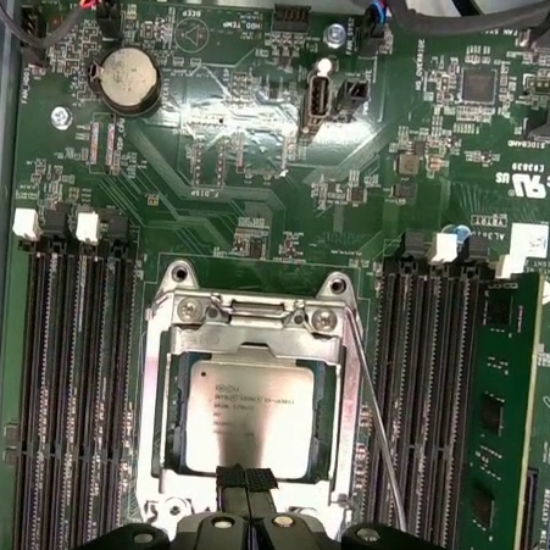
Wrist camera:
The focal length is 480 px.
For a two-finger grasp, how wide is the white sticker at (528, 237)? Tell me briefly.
13 mm
